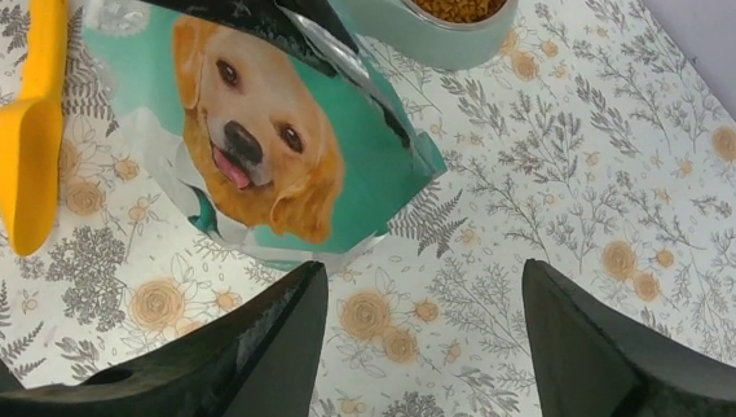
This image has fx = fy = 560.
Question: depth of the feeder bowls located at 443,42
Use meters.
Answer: 0.521 m.

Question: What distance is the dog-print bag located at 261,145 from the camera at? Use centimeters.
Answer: 24.7 cm.

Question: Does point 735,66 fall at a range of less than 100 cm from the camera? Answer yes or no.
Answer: Yes.

